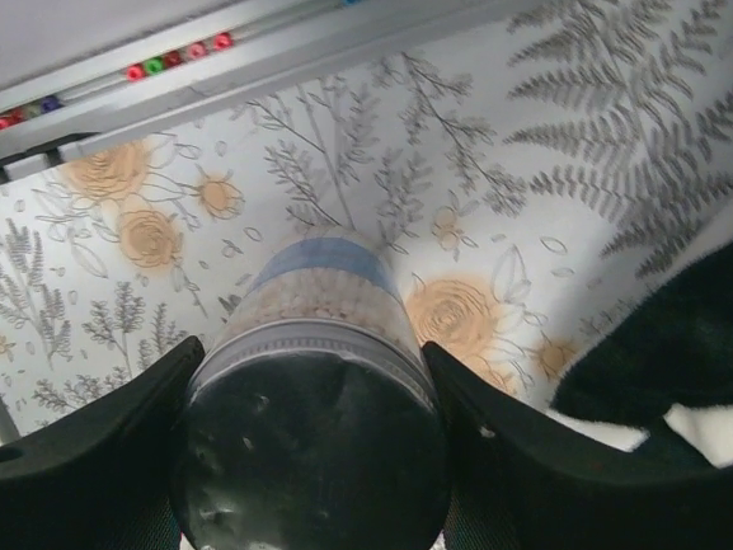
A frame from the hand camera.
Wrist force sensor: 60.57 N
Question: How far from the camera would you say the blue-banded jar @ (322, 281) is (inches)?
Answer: 5.3 inches.

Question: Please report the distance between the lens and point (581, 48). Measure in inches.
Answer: 8.8 inches.

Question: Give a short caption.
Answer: A gripper around a dark-lidded jar over a floral print.

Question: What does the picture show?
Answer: It shows a gripper around a jar with a dark lid, above a white surface with a floral and fern print.

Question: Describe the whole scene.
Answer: A dark-lidded clear jar with pale contents and a blue band sits between the dark fingers of a gripper. Beneath it is a white surface printed with grey ferns and leafy sprigs and orange flowers. A pale rail holding small colourful beads crosses the top left, and dark fabric with a white edge lies at the right.

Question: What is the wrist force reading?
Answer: The wrist force reading is 60.57 N.

